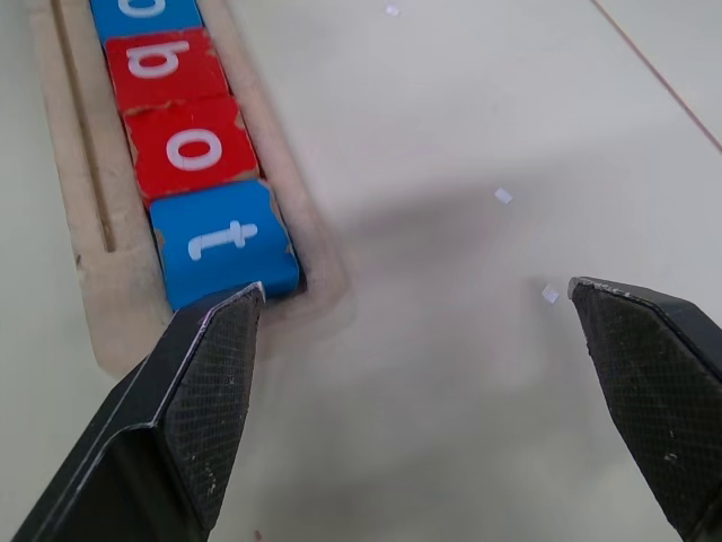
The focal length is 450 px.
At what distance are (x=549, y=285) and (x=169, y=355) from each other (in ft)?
0.337

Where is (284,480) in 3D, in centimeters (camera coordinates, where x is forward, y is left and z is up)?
(9.7, 1.5, -4.6)

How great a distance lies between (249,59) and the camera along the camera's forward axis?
14.7 cm

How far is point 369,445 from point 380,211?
6.4cm

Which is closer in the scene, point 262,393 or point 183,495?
point 183,495

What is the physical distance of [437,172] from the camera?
5.40 inches

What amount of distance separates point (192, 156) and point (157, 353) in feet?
0.231

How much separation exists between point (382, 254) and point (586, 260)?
0.060m

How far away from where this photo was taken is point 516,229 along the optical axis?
0.437ft

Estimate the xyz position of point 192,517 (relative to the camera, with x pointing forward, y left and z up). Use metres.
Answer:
(0.066, 0.024, -0.037)

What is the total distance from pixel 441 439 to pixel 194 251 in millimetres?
75

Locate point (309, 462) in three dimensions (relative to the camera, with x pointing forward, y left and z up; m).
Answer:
(0.100, 0.010, -0.043)

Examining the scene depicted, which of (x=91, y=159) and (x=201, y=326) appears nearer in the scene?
(x=201, y=326)

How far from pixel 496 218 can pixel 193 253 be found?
0.087 meters

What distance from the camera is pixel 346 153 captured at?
135mm

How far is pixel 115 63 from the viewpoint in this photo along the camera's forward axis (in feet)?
0.426

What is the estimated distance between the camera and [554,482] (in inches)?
3.91

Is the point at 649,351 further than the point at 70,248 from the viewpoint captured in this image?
No

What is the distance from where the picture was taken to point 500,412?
10.8 cm

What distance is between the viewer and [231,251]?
109 millimetres

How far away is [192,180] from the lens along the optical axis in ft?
0.382
